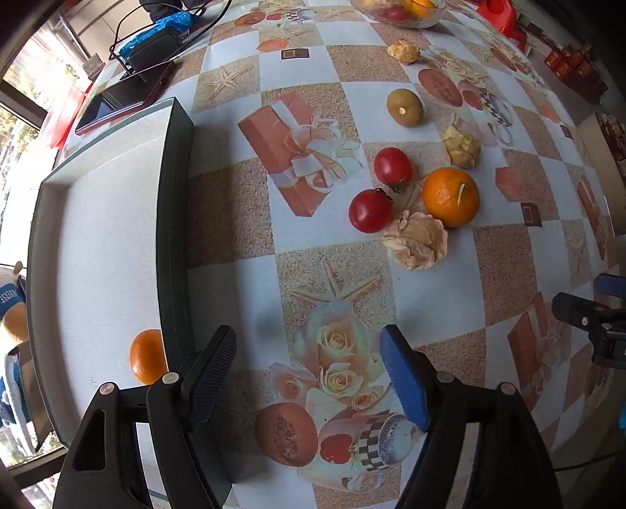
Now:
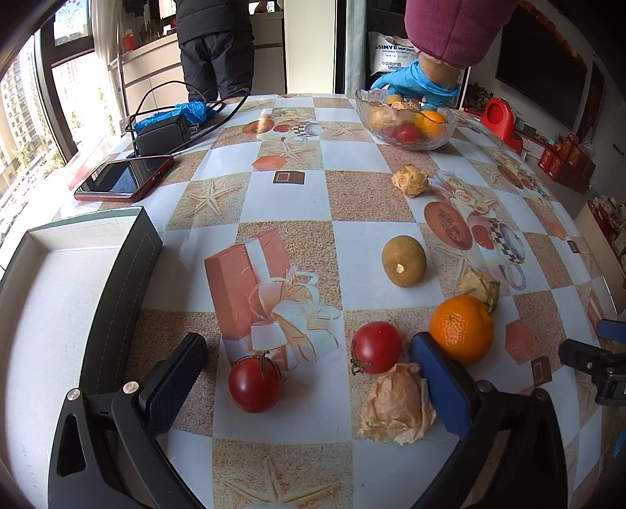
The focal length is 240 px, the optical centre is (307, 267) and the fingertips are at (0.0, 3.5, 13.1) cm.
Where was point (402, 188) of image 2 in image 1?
[397, 57]
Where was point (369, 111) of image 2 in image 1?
out of view
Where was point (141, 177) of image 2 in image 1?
[141, 90]
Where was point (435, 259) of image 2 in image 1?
[430, 109]
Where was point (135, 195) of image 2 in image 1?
[147, 101]
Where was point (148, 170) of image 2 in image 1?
[146, 82]
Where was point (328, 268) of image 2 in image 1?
[344, 115]
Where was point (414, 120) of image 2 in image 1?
[403, 4]
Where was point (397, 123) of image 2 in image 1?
[388, 6]
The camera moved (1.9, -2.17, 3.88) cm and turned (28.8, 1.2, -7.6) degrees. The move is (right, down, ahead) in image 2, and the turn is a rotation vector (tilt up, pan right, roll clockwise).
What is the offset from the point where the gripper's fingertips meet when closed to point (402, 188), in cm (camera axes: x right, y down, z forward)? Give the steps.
Match in image 1: (397, 57)
Lens distortion: too large to triangulate
Depth by eye ≈ 16.9 cm
Right of the camera ≈ 7.4 cm
Down from the camera ≈ -6.1 cm
Offset = (right, down, depth) − fingertips = (7.4, -6.1, 16.9) − (0.0, 3.5, 13.1) = (7.4, -9.6, 3.8) cm
Would the fingertips close on that exact spot? no
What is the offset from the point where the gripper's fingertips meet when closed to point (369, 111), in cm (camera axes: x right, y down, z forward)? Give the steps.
Match in image 1: out of view, so can't triangulate
Depth by eye ≈ 20.8 cm
Right of the camera ≈ 6.6 cm
Down from the camera ≈ -16.3 cm
Offset = (right, down, depth) − fingertips = (6.6, -16.3, 20.8) − (0.0, 3.5, 13.1) = (6.6, -19.8, 7.7) cm
Would the fingertips close on that exact spot? no
